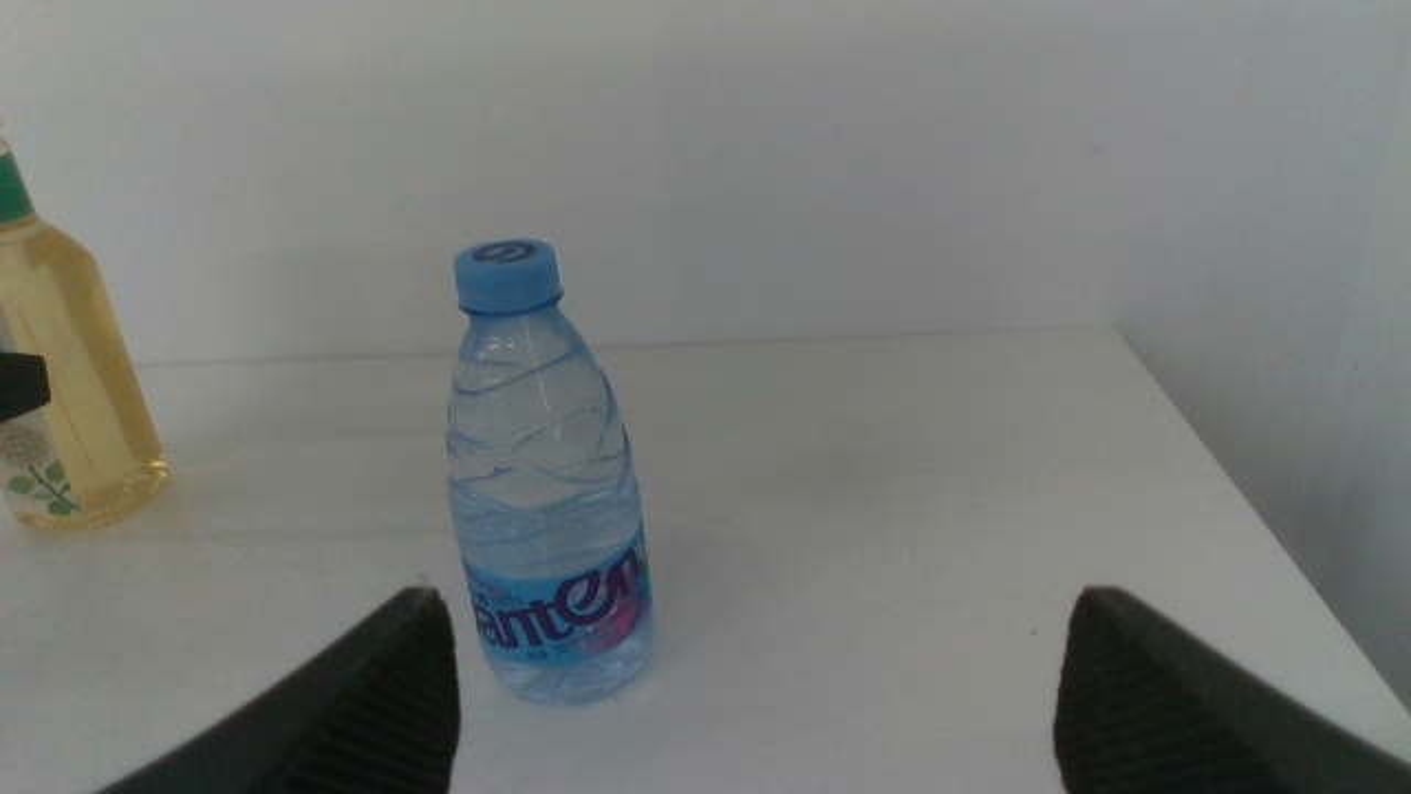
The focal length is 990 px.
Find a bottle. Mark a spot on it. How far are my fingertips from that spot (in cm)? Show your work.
Where the fingertips would meet: pixel (752, 671), depth ≈ 11.9 cm
Bottle: pixel (545, 503), depth ≈ 32.6 cm
Ahead = object depth - fingertip depth = 32.6 - 11.9 = 20.7 cm
Right of the fingertips ≈ -5.5 cm
Down from the fingertips ≈ 0.1 cm
Total distance = √(ahead² + right² + down²) = √(20.7² + (-5.5)² + 0.1²) = 21.4 cm
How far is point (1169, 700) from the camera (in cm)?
9.2
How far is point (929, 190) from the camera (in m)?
0.60
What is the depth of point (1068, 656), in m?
0.12
